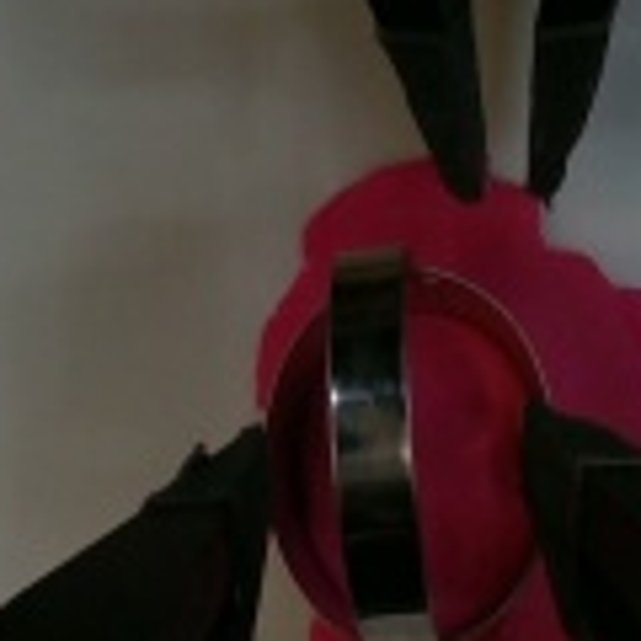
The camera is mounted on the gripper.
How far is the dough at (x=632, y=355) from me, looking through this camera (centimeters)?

18 centimeters

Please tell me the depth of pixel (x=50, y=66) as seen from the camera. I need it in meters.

0.22 meters

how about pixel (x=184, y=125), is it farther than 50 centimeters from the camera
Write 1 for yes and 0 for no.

0

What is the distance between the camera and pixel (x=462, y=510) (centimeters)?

15 centimeters

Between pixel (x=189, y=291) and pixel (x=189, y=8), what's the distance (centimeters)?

5 centimeters

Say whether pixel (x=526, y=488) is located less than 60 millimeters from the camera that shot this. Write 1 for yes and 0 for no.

0

